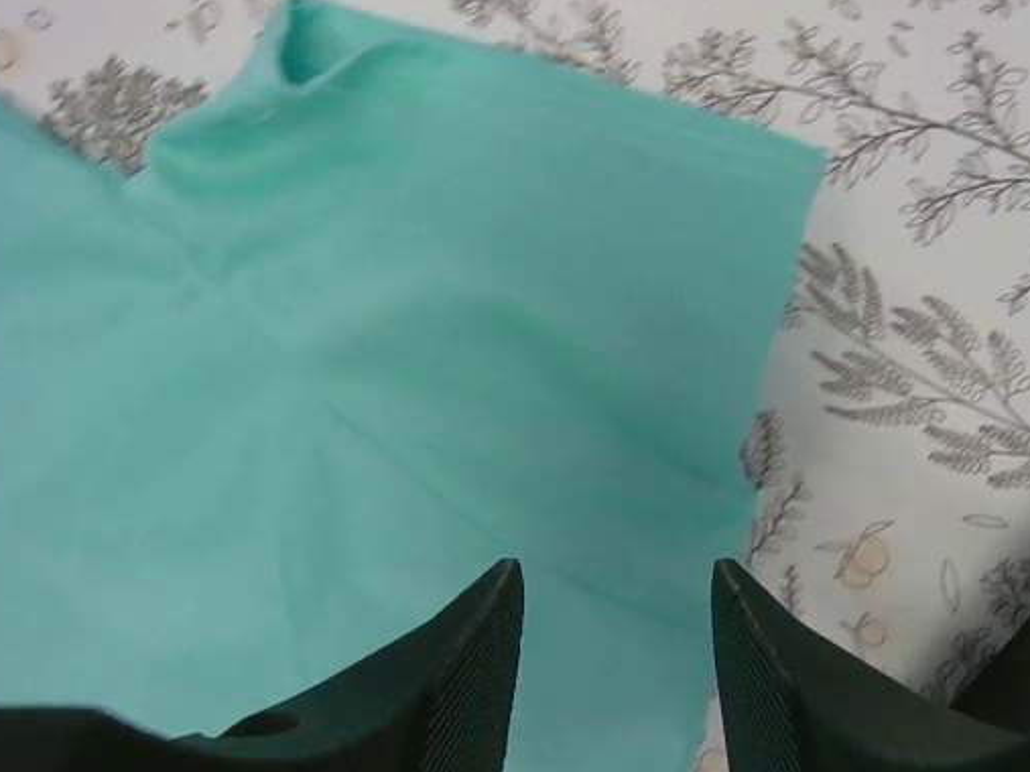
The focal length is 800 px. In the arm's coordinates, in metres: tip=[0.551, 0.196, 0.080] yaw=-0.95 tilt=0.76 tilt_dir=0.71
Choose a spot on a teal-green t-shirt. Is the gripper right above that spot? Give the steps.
Teal-green t-shirt: at (421, 313)
Spot straight below the gripper: (637, 522)
Gap right in the image ≈ -0.055 m
Gap up in the image ≈ 0.053 m
Image right, in the arm's axes = (cos(yaw), sin(yaw)) = (cos(-0.95), sin(-0.95)) = (0.582, -0.813)
Image up, in the arm's axes = (-sin(yaw), cos(yaw)) = (0.813, 0.582)
Move = gap right * image right + gap up * image up = -0.055 * (0.582, -0.813) + 0.053 * (0.813, 0.582) = (0.011, 0.076) m
Goal = tip + move = (0.551, 0.196) + (0.011, 0.076) = (0.562, 0.272) m
Length of the move = sqrt(0.011^2 + 0.076^2) = 0.077 m
Lined up (within 0.02 m)? 0.077 >= 0.02, so no
